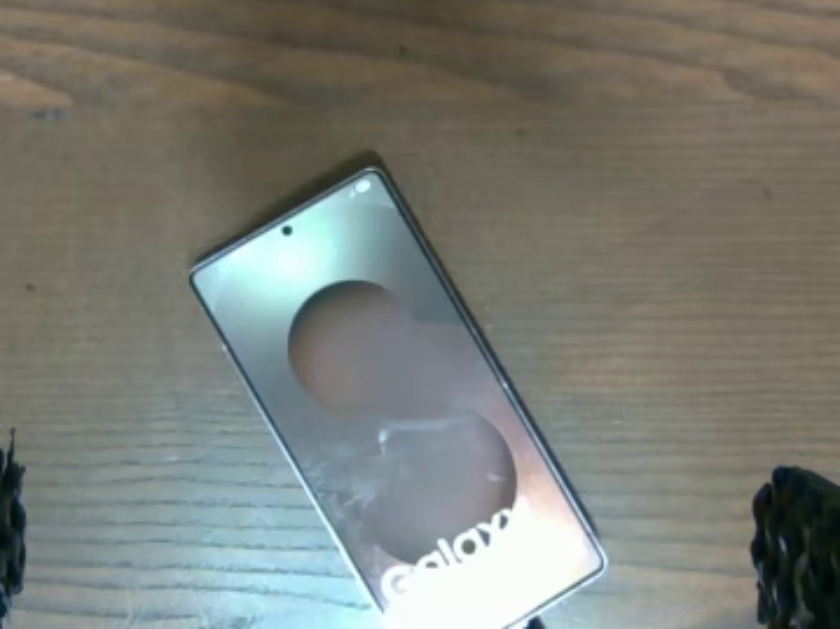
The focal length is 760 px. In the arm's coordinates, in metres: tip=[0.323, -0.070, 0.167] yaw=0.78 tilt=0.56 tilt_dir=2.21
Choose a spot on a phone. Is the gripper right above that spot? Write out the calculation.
Phone: pixel (370, 370)
Spot straight below the gripper: (359, 386)
Offset right in the picture ≈ 0.004 m
Offset up in the picture ≈ 0.006 m
Picture right, in the arm's axes = (cos(yaw), sin(yaw)) = (cos(0.78), sin(0.78)) = (0.711, 0.703)
Picture up, in the arm's axes = (-sin(yaw), cos(yaw)) = (-0.703, 0.711)
Move = offset right × picture right + offset up × picture up = 0.004 × (0.711, 0.703) + 0.006 × (-0.703, 0.711) = (-0.001, 0.007) m
New position = tip + move = (0.323, -0.070) + (-0.001, 0.007) = (0.322, -0.063) m
Distance to move = √((-0.001)² + 0.007²) = 0.007 m
Lined up (within 0.02 m)? 0.007 < 0.02, so yes
